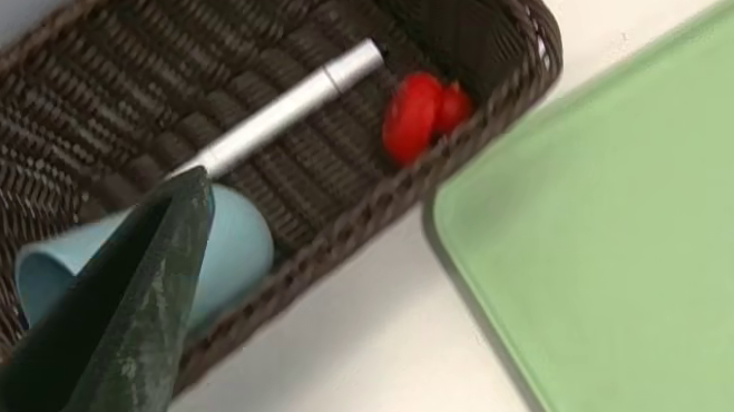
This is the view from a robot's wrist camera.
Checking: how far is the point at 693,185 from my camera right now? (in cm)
about 37.6 centimetres
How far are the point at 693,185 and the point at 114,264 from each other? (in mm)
about 349 millimetres
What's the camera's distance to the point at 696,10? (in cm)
about 40.7 centimetres
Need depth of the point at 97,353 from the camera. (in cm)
about 8.3 centimetres
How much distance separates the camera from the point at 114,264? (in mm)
about 98 millimetres
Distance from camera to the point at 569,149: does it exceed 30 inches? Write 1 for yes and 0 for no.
0
